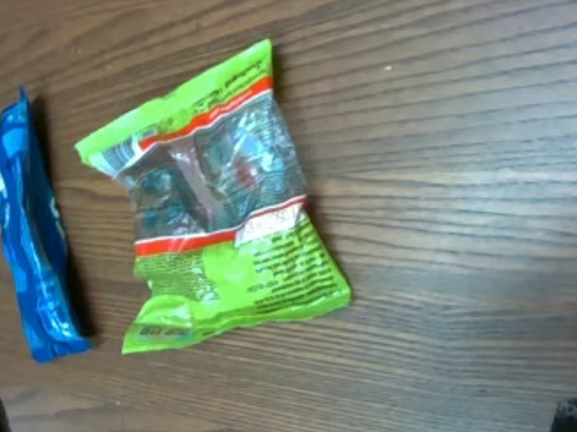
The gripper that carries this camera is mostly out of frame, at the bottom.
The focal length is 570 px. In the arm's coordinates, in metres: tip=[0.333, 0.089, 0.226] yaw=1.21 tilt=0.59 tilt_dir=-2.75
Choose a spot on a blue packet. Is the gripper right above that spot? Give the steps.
Blue packet: at (36, 249)
Spot straight below the gripper: (458, 280)
Gap right in the picture ≈ -0.280 m
Gap up in the picture ≈ 0.010 m
Picture right, in the arm's axes = (cos(yaw), sin(yaw)) = (cos(1.21), sin(1.21)) = (0.353, 0.936)
Picture up, in the arm's axes = (-sin(yaw), cos(yaw)) = (-0.936, 0.353)
Move = gap right × picture right + gap up × picture up = -0.280 × (0.353, 0.936) + 0.010 × (-0.936, 0.353) = (-0.108, -0.259) m
Goal = tip + move = (0.333, 0.089) + (-0.108, -0.259) = (0.225, -0.170) m
Distance to move = √((-0.108)² + (-0.259)²) = 0.281 m
Lined up (within 0.02 m)? 0.281 ≥ 0.02, so no
